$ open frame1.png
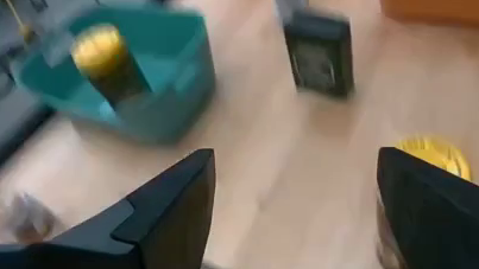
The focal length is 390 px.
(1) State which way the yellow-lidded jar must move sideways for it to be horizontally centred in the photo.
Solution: right
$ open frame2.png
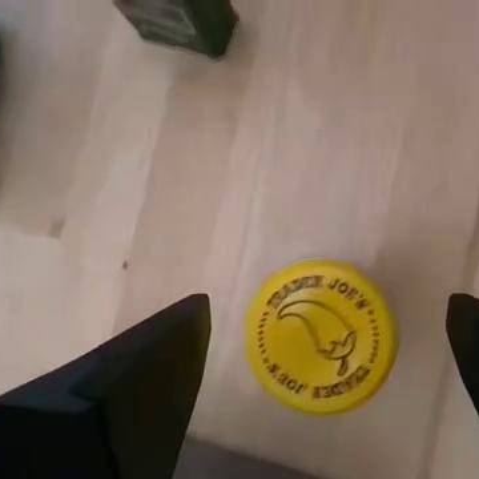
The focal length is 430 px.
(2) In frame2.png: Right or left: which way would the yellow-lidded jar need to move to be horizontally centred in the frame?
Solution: left
